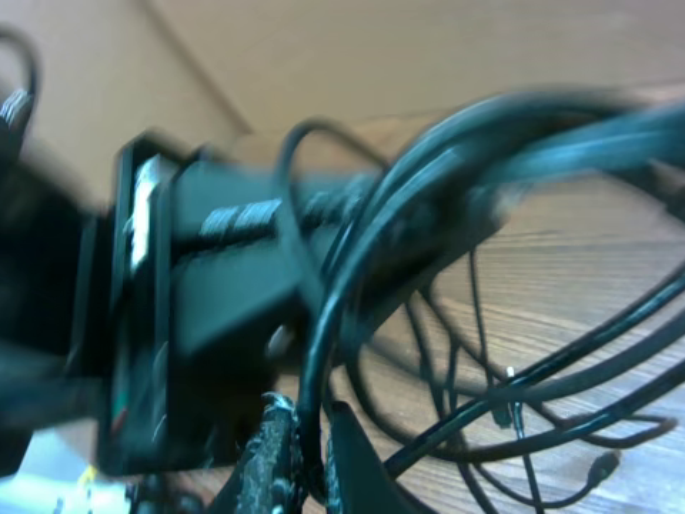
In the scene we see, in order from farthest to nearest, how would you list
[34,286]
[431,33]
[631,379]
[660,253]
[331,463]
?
[431,33], [660,253], [631,379], [34,286], [331,463]

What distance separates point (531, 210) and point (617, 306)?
6.97 inches

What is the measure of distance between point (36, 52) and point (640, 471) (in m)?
1.14

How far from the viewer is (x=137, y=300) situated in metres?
0.12

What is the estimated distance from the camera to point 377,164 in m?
0.86

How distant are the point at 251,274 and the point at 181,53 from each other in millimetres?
1160

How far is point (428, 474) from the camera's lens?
19.85 inches

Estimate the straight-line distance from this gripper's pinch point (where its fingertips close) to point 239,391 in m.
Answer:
0.04

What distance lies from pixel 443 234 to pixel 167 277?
70 millimetres

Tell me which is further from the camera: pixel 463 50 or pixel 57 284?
pixel 463 50

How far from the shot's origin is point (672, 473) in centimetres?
40.8

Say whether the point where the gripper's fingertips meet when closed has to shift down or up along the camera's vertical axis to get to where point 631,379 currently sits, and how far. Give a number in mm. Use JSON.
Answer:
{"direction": "down", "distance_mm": 83}

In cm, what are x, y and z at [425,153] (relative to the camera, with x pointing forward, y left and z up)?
(9.7, -1.7, 2.2)

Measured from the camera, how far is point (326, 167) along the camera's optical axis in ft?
3.10

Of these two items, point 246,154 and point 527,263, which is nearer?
point 527,263

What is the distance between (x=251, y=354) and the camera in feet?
0.39

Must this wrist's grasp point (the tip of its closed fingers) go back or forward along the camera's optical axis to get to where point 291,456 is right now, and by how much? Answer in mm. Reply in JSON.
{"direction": "back", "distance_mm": 24}

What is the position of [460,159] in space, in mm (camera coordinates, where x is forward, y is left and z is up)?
(95, -24, 20)

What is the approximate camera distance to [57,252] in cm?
9.8

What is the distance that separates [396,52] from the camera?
31.54 inches

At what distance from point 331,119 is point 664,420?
0.81 m

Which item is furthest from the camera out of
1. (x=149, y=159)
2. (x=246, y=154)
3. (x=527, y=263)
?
(x=246, y=154)

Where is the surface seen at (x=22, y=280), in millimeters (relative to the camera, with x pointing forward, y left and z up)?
(87, 62, -5)

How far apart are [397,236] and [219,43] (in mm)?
1044

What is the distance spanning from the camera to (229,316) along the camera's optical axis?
0.11 metres

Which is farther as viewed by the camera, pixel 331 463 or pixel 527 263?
pixel 527 263

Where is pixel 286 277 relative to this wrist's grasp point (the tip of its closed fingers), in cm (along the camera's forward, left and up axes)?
(1.1, 0.9, 3.0)
